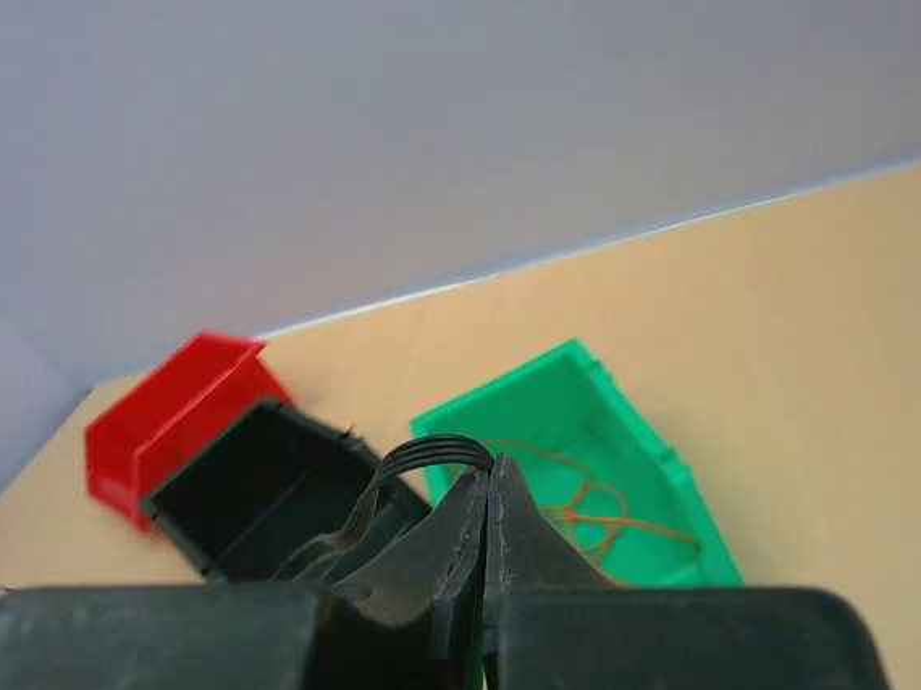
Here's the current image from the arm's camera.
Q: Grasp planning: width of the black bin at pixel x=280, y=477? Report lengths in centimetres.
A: 11.5 cm
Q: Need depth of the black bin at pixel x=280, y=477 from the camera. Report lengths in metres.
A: 0.513 m
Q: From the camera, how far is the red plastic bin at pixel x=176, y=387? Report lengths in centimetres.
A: 61.6 cm
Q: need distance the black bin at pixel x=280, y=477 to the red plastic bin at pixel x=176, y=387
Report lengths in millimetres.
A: 188 mm
